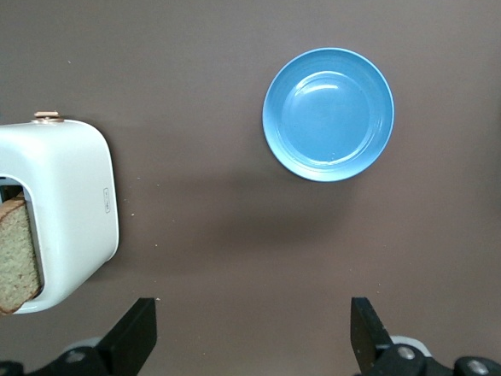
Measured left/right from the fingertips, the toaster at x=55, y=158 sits 0.246 m left.
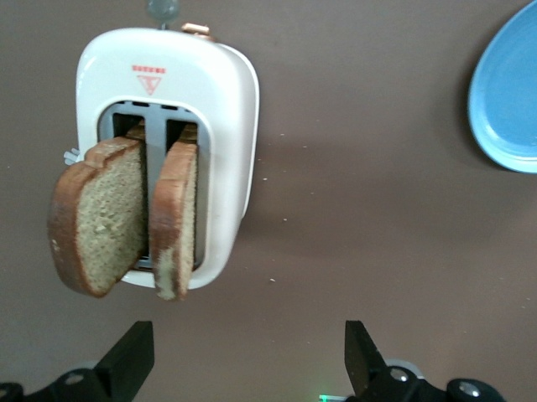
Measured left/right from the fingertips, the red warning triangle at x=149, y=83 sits 0.078 m left.
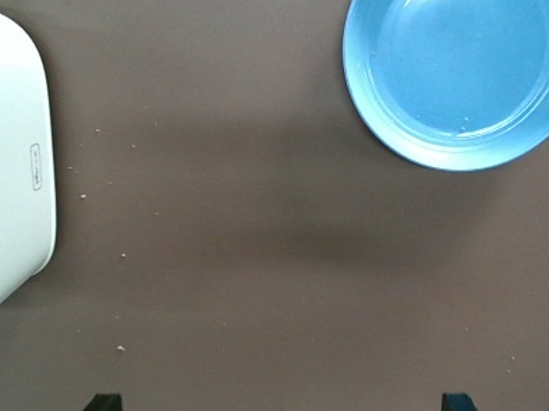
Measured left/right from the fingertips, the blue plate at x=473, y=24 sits 0.134 m right.
